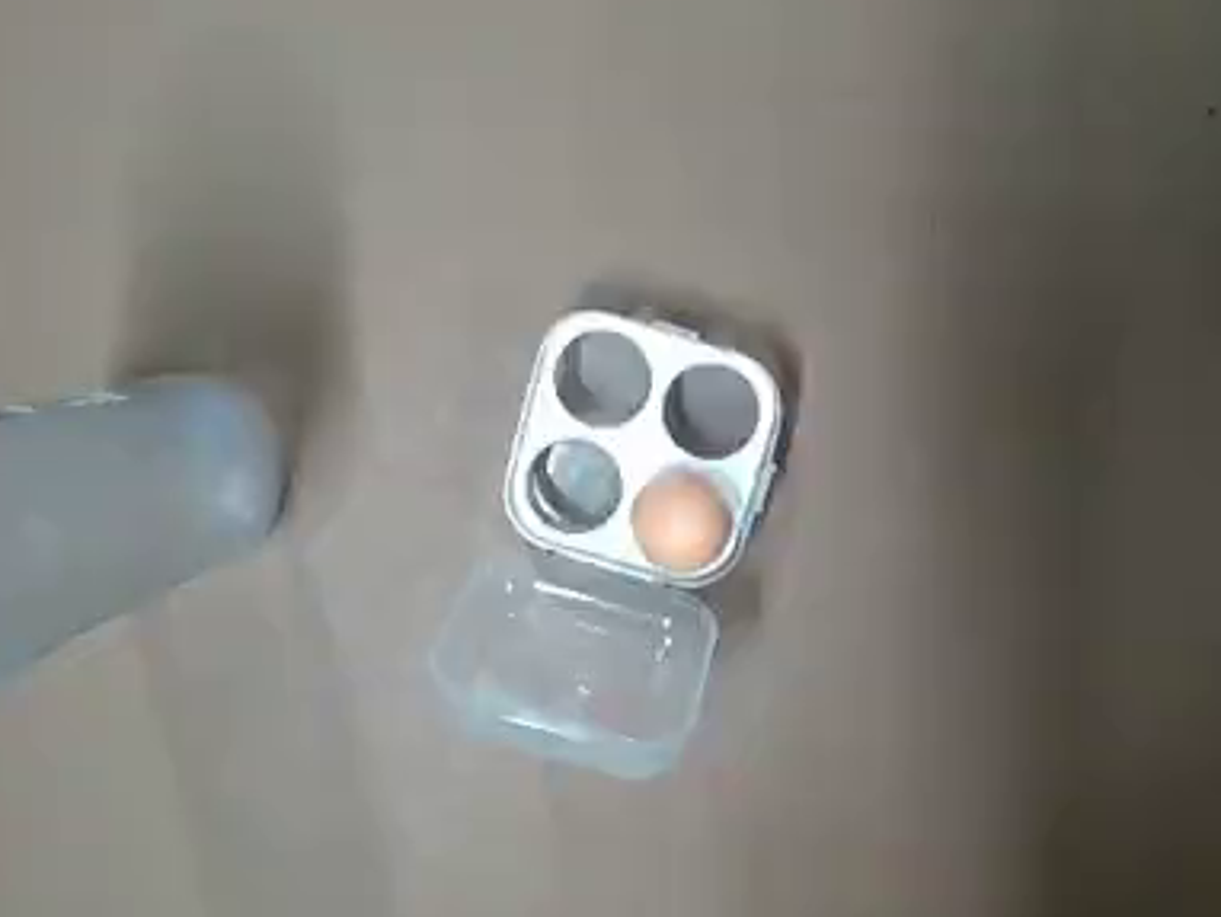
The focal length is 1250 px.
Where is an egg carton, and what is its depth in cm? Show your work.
Pixel: (634, 397)
Edges: (523, 414), (772, 485)
Apparent size = √((772 − 523)² + (485 − 414)²) = 259 px
Real size ≈ 10.9 cm
Depth = focal length × real size / apparent size = 1250 × 10.9 / 259 = 52.6 cm
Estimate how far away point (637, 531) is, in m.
0.51
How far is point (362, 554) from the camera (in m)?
0.57
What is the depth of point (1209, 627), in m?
0.56
